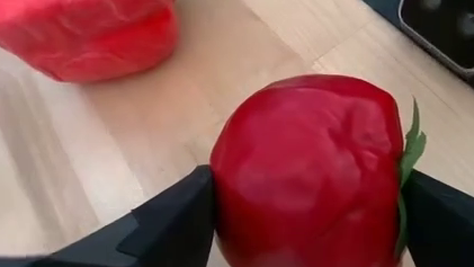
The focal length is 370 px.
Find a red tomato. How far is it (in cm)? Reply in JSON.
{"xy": [310, 189], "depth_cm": 8.8}
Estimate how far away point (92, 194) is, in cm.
16.2
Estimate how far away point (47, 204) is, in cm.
16.3
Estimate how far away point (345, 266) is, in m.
0.092
